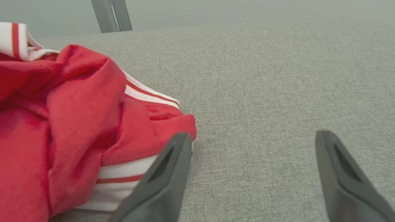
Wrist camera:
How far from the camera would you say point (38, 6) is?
It's 748 mm away.
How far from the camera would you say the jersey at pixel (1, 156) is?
It's 182 mm away.
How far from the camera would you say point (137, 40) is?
It's 428 mm away.
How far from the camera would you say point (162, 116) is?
It's 225 mm away.
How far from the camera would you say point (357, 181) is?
It's 77 mm away.
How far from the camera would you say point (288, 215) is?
It's 188 mm away.
